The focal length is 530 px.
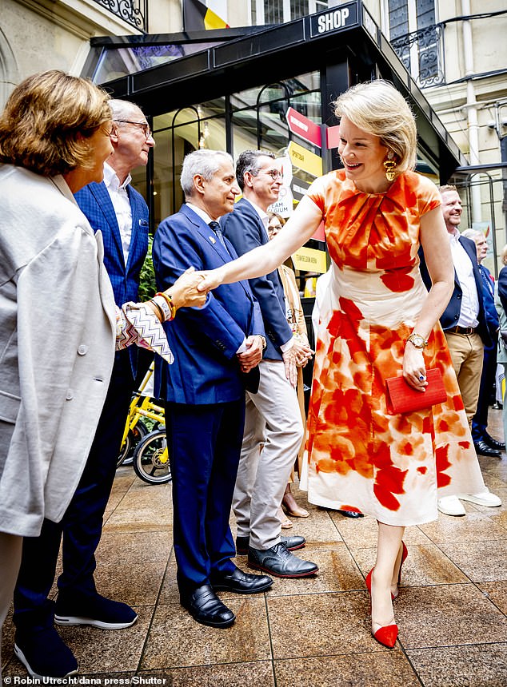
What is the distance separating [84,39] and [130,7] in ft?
4.13

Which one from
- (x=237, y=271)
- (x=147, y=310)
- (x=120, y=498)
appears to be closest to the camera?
(x=147, y=310)

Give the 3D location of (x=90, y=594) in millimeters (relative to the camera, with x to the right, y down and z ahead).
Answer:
(-646, 998, 2109)

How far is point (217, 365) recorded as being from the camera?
2297 millimetres

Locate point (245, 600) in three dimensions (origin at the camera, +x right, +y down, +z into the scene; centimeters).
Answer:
(-3, 112, 232)

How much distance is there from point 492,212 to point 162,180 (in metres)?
8.52

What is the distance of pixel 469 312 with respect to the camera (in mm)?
4398

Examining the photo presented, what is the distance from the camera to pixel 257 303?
264 centimetres

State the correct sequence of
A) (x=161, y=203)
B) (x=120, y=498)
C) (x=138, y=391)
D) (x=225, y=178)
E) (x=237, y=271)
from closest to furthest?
(x=237, y=271) → (x=225, y=178) → (x=120, y=498) → (x=138, y=391) → (x=161, y=203)

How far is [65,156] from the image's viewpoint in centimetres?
143

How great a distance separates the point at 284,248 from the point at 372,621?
4.90 feet

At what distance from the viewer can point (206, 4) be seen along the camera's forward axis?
10539mm

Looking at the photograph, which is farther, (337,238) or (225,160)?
(225,160)

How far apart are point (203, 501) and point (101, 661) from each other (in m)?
0.68

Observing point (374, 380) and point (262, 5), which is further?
point (262, 5)

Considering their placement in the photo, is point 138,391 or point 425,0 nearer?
point 138,391

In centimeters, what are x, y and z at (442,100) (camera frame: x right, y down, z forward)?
(493, -635, 1385)

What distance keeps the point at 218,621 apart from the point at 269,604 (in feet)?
0.92

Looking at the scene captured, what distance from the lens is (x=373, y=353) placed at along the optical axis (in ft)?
7.02

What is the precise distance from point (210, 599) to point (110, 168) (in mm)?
1872

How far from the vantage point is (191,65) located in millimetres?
7328

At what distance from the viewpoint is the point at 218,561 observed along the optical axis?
2.43 metres

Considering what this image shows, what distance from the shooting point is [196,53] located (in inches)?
284
